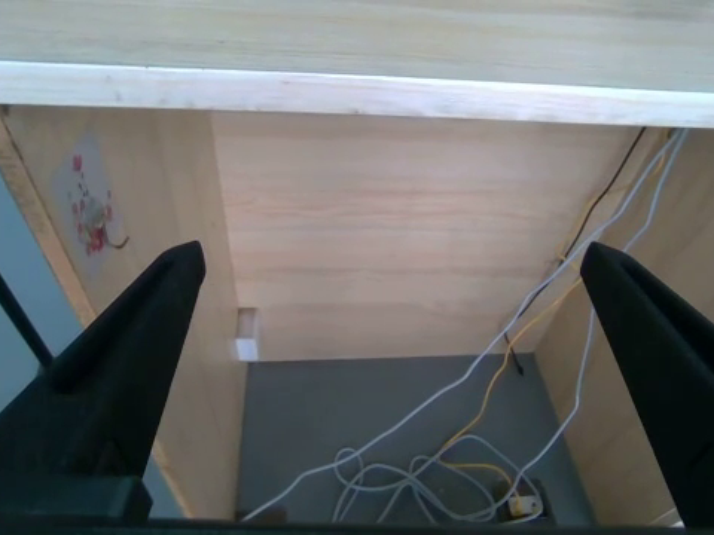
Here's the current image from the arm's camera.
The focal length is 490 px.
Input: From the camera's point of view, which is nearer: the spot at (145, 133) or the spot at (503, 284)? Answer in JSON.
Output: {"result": "spot at (145, 133)"}
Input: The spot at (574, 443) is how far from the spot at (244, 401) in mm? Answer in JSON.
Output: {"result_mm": 715}
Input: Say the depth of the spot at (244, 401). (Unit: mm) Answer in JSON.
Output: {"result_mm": 1054}
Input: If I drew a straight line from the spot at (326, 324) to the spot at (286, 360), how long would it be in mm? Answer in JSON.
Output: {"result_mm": 153}
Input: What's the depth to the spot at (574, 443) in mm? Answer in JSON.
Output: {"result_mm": 1054}
